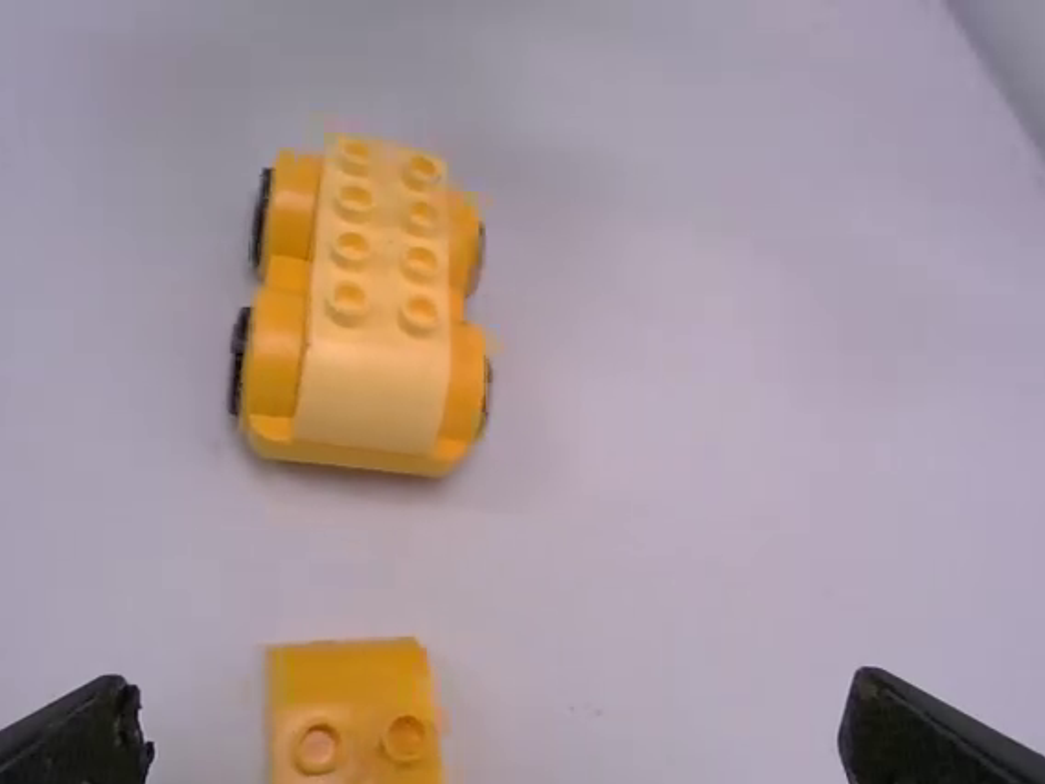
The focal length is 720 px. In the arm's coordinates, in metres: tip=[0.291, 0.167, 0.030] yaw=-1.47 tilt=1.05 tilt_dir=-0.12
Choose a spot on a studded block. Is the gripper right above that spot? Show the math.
Studded block: at (359, 762)
Going straight down, the gripper lands at: (403, 767)
Offset right in the picture ~ -0.008 m
Offset up in the picture ~ 0.001 m
Picture right, in the arm's axes = (cos(yaw), sin(yaw)) = (cos(-1.47), sin(-1.47)) = (0.101, -0.995)
Picture up, in the arm's axes = (-sin(yaw), cos(yaw)) = (0.995, 0.101)
Move = offset right * picture right + offset up * picture up = -0.008 * (0.101, -0.995) + 0.001 * (0.995, 0.101) = (0.000, 0.008) m
Target = tip + move = (0.291, 0.167) + (0.000, 0.008) = (0.291, 0.175) m
Length of the move = sqrt(0.000**2 + 0.008**2) = 0.008 m
Lined up (within 0.02 m)? 0.008 < 0.02, so yes
